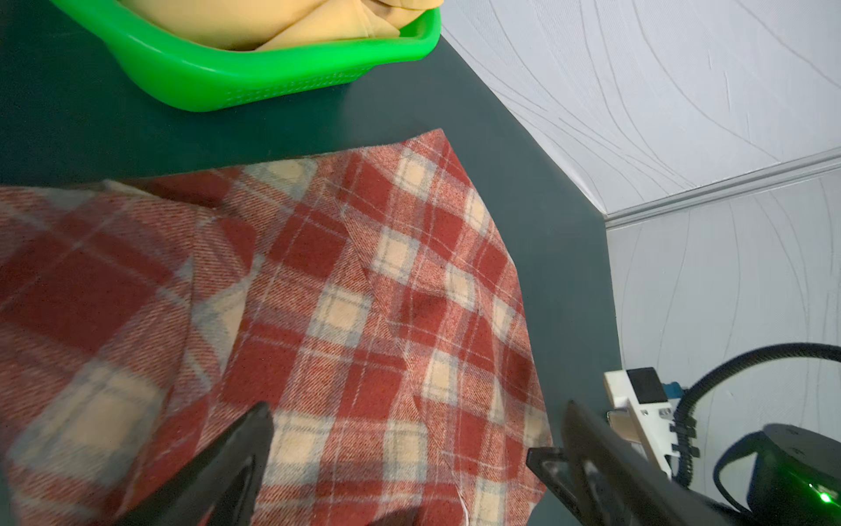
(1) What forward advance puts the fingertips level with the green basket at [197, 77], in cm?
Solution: About 10.0 cm
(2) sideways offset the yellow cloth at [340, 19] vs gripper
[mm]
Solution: Left 47 mm
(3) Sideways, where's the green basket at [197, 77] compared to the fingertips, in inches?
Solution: Left 4.0 in
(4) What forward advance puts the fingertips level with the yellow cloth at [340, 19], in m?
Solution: About 0.175 m
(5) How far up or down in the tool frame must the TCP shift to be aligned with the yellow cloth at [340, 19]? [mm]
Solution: Up 131 mm
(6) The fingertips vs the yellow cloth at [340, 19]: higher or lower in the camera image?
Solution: Lower
